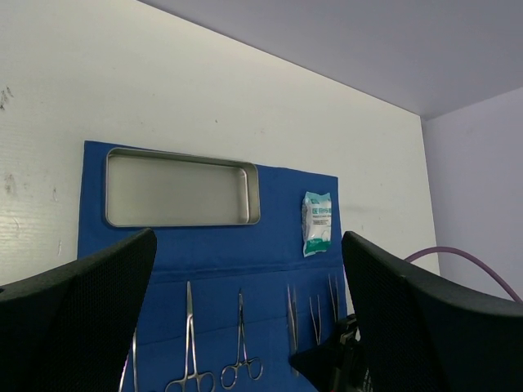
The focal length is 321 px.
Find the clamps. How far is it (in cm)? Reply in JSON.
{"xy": [190, 315], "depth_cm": 39.5}
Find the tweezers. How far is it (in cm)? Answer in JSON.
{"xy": [317, 334], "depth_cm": 51.2}
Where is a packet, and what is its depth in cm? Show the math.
Pixel: (316, 223)
Opposite edges: (316, 193), (316, 252)
Size in the image = 252 - 193 = 59 px
Actual size: about 9.7 cm
Distance from the camera = focal length * actual size / size in the image = 321 * 9.7 / 59 = 52.8 cm
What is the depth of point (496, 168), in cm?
72.8
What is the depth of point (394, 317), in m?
0.09
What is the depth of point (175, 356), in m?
0.38
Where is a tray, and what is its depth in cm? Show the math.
Pixel: (176, 190)
Opposite edges: (106, 187), (258, 187)
Size in the image = 258 - 106 = 152 px
Actual size: about 21.0 cm
Distance from the camera = focal length * actual size / size in the image = 321 * 21.0 / 152 = 44.3 cm
